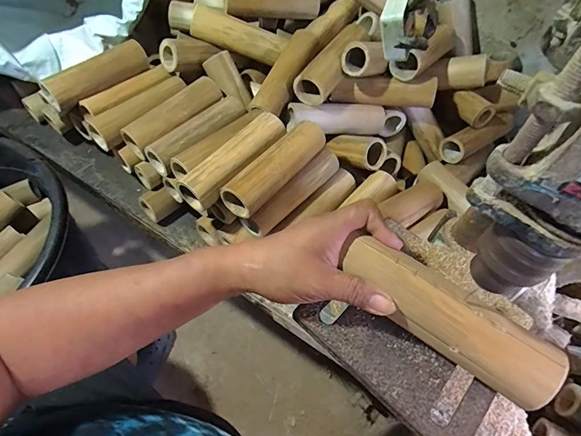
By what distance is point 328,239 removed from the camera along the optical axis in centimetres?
29.3

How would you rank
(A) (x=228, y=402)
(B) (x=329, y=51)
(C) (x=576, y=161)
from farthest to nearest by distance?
(A) (x=228, y=402) > (B) (x=329, y=51) > (C) (x=576, y=161)

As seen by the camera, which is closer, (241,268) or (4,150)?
(241,268)

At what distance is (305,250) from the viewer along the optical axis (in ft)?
0.958

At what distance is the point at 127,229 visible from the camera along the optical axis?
51.91 inches

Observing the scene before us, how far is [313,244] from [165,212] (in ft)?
1.339

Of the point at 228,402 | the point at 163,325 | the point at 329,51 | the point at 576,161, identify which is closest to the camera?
the point at 576,161

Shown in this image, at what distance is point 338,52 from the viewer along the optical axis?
1.985 ft

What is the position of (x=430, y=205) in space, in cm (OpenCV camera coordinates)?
(22.3, -2.0, 58.6)

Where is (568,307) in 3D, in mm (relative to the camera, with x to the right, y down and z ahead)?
(493, 159, 664)

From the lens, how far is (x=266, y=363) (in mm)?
999

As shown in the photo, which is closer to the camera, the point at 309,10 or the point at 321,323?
the point at 321,323

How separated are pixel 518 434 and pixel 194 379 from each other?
0.778m

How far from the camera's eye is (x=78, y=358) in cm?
28.8

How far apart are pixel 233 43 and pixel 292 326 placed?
0.516 meters

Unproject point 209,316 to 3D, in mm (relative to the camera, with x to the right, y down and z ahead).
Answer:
(-248, 300, 1093)

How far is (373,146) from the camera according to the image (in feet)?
2.034

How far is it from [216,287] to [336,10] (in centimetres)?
64.9

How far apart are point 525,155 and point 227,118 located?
502 mm

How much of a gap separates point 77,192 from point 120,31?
2.258 feet

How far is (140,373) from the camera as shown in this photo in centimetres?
93.2

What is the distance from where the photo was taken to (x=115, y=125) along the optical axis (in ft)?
1.902
